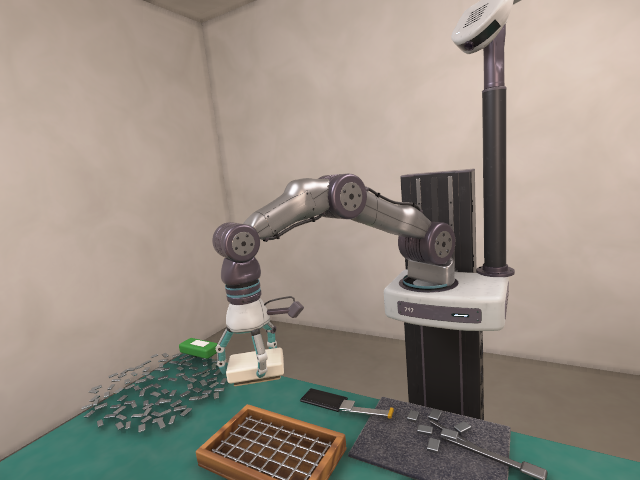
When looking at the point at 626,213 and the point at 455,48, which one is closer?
the point at 626,213

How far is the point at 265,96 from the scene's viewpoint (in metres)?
2.785

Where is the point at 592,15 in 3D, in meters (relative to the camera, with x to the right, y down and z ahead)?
(1.341, -1.105, 1.773)

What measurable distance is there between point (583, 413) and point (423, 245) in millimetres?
1622

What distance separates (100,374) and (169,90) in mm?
2019

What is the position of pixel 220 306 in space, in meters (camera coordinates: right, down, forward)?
(-0.870, 0.581, 3.148)

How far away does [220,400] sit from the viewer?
941 mm

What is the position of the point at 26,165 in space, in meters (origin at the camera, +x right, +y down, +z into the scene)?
(-1.564, -0.397, 1.919)

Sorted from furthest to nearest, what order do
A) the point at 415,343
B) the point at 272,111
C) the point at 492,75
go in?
the point at 272,111
the point at 415,343
the point at 492,75

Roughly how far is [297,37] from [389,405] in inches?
99.20

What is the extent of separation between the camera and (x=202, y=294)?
2.972m

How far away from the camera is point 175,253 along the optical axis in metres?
2.739

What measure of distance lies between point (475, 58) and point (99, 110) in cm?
227.9

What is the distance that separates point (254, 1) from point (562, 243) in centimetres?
264.5

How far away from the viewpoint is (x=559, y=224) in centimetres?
202.5

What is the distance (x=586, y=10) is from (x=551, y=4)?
16.2cm

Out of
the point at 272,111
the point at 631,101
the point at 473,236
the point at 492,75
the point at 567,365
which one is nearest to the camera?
the point at 492,75

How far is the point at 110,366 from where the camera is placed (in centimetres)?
231.7

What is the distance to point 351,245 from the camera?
8.845 feet

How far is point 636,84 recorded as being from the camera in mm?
1748

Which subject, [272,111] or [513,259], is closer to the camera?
[513,259]

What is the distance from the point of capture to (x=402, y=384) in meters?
2.124

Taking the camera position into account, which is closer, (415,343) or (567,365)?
(415,343)
